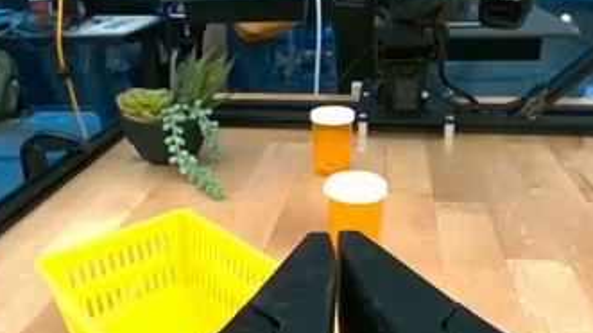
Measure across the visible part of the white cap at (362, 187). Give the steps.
Actual span ≈ 4.6 cm
Edges: (325, 187), (387, 187)
Span in the image = 387 - 325 = 62 px
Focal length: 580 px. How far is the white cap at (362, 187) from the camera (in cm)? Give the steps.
Depth = focal length × actual span / span in the image = 580 × 4.6 / 62 = 43.0 cm
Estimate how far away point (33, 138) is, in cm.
66.2
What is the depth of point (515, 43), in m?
1.060
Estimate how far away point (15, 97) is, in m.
3.640
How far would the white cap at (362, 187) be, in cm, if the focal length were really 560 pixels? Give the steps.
Depth = focal length × actual span / span in the image = 560 × 4.6 / 62 = 41.5 cm
